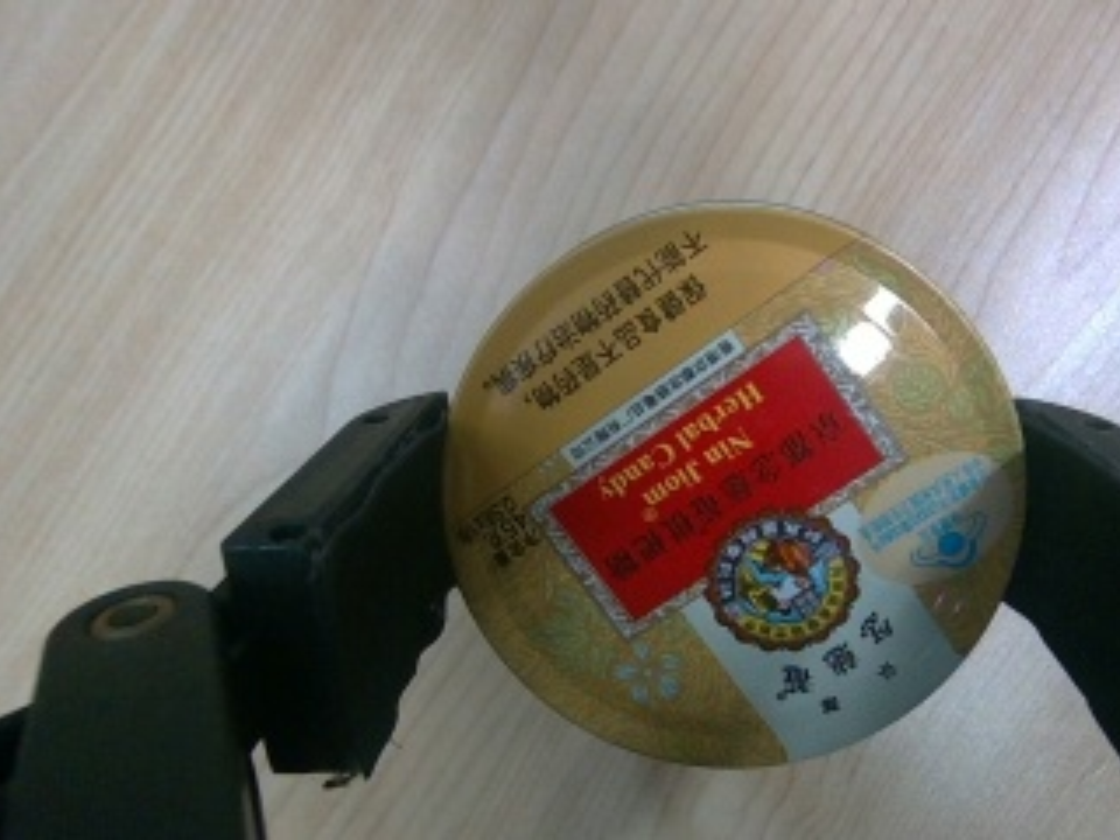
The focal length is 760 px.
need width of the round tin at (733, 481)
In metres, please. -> 0.068 m
